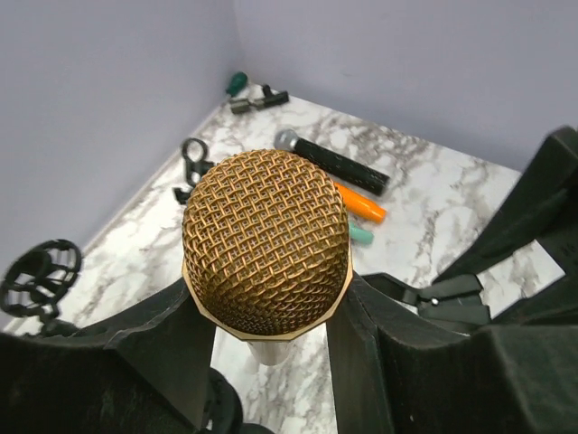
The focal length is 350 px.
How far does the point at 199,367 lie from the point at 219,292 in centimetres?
2.7

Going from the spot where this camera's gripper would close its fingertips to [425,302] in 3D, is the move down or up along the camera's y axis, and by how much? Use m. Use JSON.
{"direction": "down", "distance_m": 0.032}

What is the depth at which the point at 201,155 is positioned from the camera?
1.385 ft

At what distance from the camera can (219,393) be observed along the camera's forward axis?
0.328m

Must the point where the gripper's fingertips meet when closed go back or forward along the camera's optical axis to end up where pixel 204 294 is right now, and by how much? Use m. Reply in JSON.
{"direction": "back", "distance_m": 0.055}

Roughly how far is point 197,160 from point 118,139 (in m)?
0.272

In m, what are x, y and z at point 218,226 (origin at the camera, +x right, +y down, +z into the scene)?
(-0.019, 0.001, 0.091)

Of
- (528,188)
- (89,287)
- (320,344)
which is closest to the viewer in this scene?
(528,188)

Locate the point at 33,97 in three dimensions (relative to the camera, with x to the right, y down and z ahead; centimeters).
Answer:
(-34.0, -16.4, 46.1)

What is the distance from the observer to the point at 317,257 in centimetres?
8.9

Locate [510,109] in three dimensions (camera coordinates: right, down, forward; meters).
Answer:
(0.375, -0.190, 0.599)

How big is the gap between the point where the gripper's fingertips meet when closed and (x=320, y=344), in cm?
39.7

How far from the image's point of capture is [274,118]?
763mm

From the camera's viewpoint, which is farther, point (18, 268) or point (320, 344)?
point (320, 344)

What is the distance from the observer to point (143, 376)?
0.063m

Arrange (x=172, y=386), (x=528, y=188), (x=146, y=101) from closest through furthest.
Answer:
1. (x=172, y=386)
2. (x=528, y=188)
3. (x=146, y=101)

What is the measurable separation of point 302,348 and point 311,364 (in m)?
0.025

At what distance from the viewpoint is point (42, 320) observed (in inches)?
13.96

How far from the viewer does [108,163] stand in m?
0.609

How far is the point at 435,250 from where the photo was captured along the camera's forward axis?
57.4 cm

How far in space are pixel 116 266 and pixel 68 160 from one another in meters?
0.186

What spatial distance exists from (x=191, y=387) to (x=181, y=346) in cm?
1.6

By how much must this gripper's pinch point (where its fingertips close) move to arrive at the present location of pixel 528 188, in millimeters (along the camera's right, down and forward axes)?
(135, -36, 40)

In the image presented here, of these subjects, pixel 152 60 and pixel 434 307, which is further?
pixel 152 60

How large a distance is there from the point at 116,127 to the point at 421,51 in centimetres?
53.5

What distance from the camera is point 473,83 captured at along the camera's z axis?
597mm

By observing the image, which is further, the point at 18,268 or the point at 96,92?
the point at 96,92
